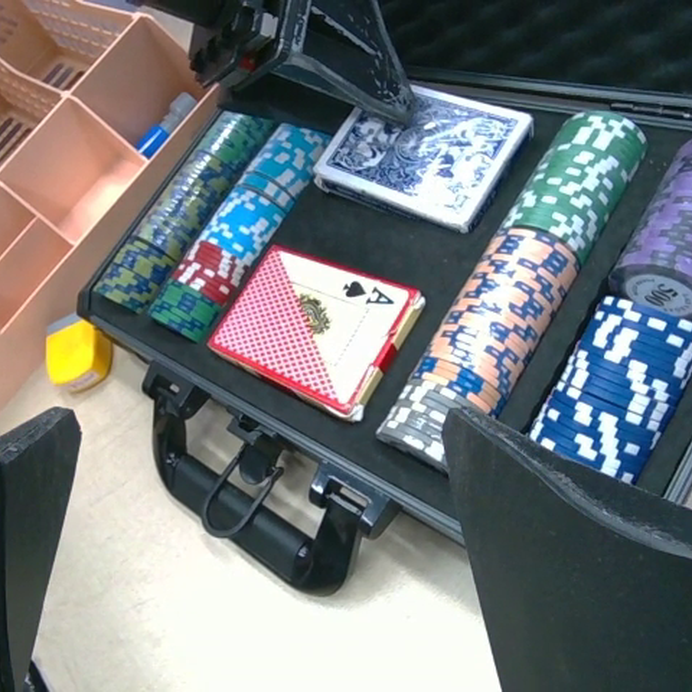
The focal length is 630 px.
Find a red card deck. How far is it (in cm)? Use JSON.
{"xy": [312, 330], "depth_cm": 29.6}
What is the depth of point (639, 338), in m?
0.23
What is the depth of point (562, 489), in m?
0.09
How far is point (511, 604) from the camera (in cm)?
10.9
